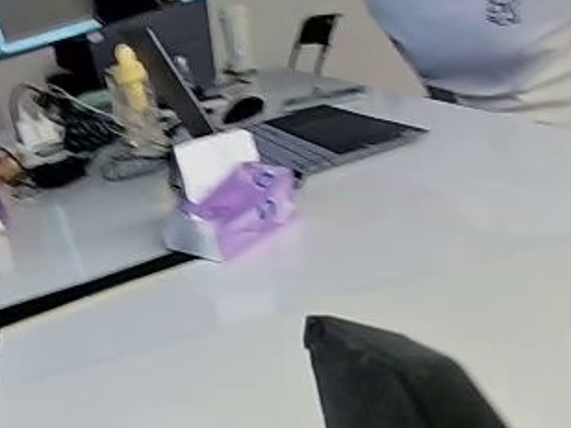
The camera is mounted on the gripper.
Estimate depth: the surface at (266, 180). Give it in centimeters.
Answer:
59.0 centimeters
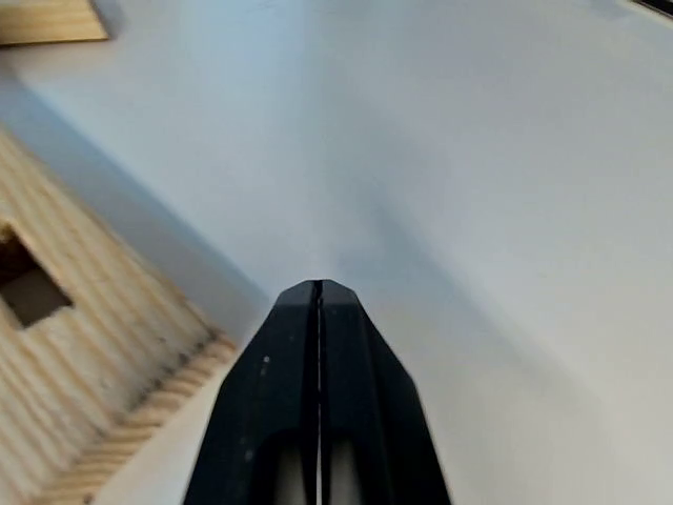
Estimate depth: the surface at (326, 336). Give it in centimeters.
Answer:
7.0 centimeters
